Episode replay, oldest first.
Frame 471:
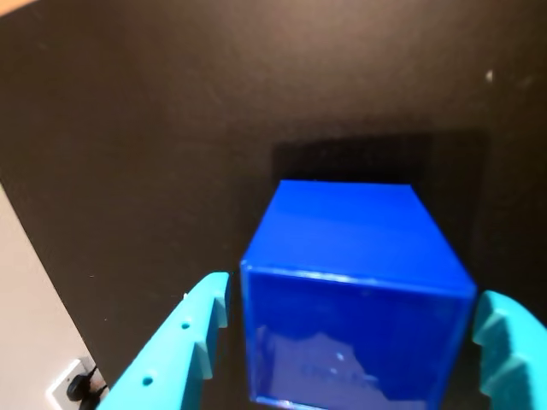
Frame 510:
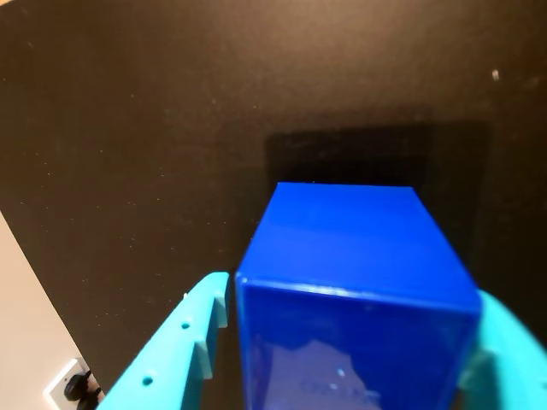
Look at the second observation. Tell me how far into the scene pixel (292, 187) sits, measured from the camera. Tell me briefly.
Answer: The range from the camera to pixel (292, 187) is 13.1 cm.
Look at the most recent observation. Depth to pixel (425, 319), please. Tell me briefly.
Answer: Relative to the camera, pixel (425, 319) sits at a depth of 7.2 cm.
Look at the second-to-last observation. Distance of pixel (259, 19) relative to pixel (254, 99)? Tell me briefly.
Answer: As the crow flies, pixel (254, 99) to pixel (259, 19) is 3.1 cm.
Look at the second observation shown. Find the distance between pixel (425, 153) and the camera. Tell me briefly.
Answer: Pixel (425, 153) is at a depth of 12.3 cm.
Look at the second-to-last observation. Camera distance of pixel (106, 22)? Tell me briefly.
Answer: The depth of pixel (106, 22) is 13.3 cm.
